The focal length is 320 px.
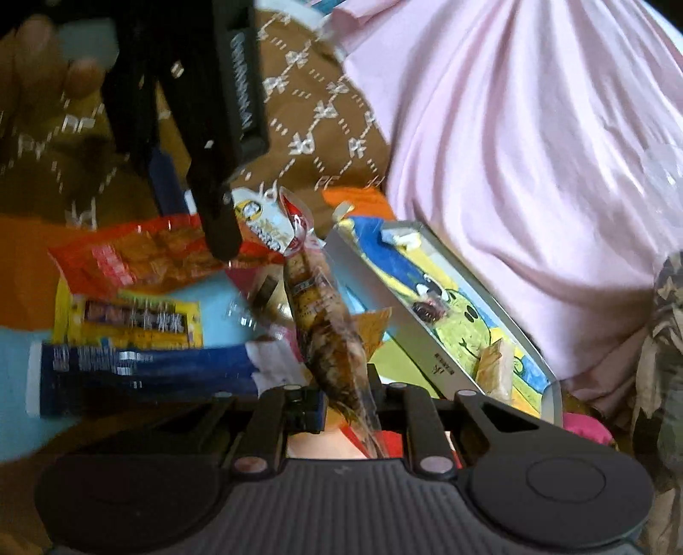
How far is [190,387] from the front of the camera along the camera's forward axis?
0.16 meters

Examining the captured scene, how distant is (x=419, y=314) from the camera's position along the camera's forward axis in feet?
1.13

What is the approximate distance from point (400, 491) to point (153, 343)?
17.0cm

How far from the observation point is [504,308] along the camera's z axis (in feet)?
1.50

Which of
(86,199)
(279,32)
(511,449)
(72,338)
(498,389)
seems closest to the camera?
(511,449)

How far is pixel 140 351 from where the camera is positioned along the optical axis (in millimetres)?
149

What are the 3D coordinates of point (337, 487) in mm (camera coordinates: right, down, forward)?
(-1, 34, 49)

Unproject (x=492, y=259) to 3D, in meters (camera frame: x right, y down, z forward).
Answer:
(0.237, -0.061, 0.467)

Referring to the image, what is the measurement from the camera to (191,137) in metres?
0.10

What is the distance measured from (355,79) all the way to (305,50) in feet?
0.47

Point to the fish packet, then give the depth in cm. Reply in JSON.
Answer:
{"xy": [328, 325], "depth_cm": 12.4}

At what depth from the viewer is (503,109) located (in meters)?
0.43

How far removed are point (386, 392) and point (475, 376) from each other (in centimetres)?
26.3

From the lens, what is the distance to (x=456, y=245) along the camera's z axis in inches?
18.39

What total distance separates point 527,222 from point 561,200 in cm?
9.4

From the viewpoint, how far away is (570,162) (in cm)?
40.9

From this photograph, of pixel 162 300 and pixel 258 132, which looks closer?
pixel 258 132

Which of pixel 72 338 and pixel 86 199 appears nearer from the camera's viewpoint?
pixel 72 338
